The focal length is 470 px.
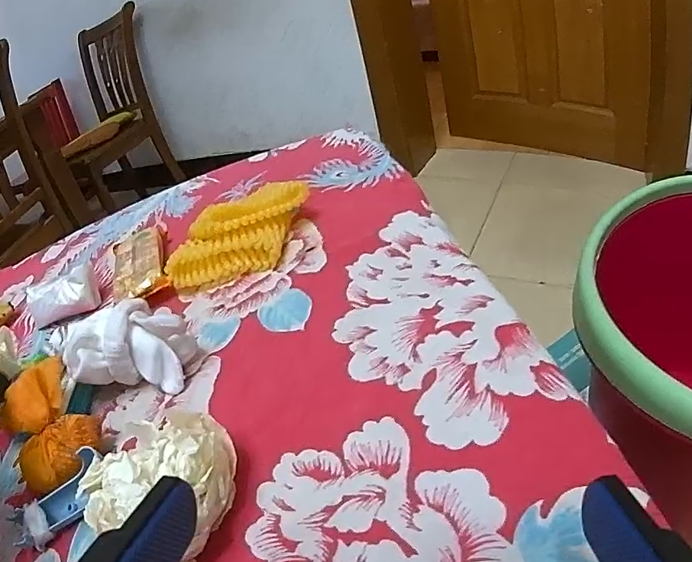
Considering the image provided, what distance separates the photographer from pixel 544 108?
4.800 feet

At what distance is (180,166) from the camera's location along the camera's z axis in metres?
2.044

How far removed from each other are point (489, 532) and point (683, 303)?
342 mm

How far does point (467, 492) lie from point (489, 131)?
1.707m

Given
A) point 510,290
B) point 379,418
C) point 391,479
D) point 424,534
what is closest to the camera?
point 424,534

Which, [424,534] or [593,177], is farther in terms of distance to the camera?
[593,177]

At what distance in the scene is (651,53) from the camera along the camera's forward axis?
42.69 inches

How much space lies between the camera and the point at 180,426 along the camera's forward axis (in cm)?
17.2

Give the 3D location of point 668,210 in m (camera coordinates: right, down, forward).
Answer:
(0.251, -0.065, 0.306)

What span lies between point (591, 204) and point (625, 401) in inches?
47.70

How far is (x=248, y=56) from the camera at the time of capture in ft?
5.067

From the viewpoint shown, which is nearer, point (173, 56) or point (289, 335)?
point (289, 335)

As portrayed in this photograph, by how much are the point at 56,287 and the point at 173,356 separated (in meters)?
0.171

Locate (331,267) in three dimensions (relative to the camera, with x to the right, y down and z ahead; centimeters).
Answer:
(-0.9, -0.8, 29.2)

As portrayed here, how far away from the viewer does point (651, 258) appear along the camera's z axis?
1.075 feet

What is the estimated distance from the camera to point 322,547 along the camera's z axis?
15.3cm

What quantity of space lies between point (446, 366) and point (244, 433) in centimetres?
9.8

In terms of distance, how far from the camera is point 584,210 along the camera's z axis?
4.019ft

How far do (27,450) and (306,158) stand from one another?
358 mm

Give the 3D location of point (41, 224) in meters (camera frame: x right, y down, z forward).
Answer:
(-0.849, -0.188, 1.111)

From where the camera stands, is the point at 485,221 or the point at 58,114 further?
the point at 58,114

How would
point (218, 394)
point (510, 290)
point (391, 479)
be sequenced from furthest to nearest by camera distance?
point (510, 290)
point (218, 394)
point (391, 479)

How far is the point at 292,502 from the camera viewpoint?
171mm
